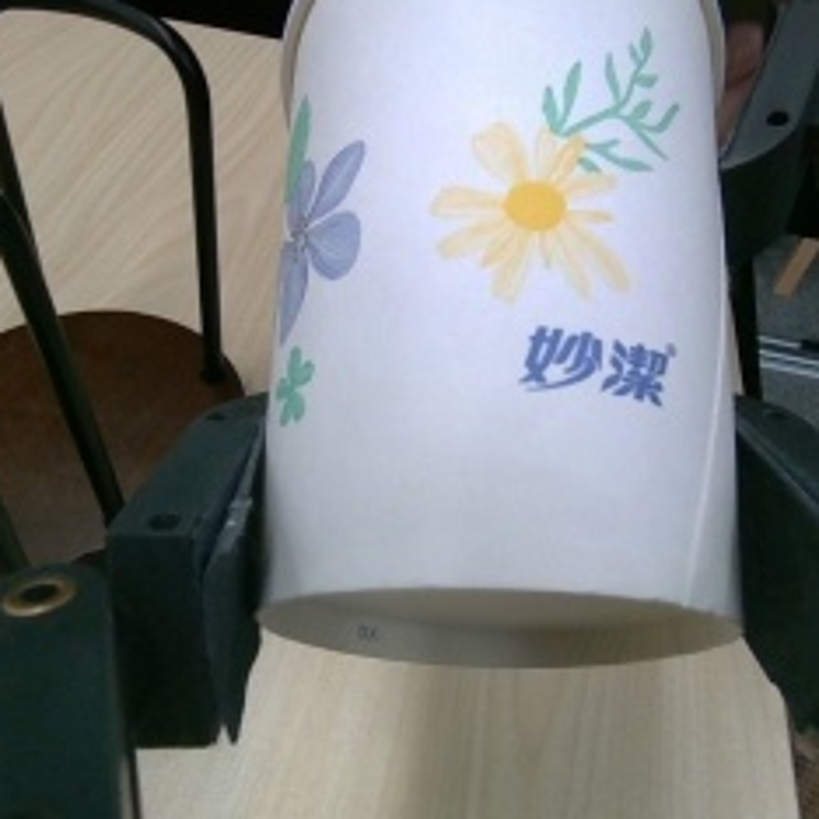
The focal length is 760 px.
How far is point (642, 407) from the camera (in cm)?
6.5
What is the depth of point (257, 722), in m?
0.199
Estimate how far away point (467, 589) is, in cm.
6.2
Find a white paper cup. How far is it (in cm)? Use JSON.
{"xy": [502, 460], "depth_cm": 6.2}
